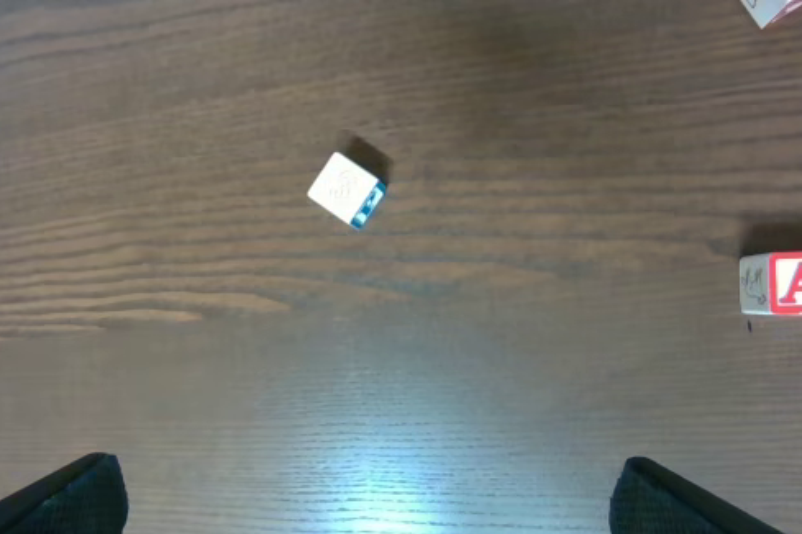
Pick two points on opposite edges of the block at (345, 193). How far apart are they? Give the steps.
Real size ≈ 3.0 cm
Edge pixels: (332, 214), (362, 168)
Size in pixels = sqrt((362 - 332)^2 + (214 - 168)^2) = 55 px
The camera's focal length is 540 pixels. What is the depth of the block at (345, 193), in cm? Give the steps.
Distance = focal length * real size / size in pixels = 540 * 3.0 / 55 = 29.5 cm
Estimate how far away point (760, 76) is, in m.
0.280
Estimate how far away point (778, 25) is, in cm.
27.9
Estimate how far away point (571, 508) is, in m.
0.300
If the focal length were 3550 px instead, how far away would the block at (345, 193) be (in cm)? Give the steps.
Distance = focal length * real size / size in pixels = 3550 * 3.0 / 55 = 193.6 cm
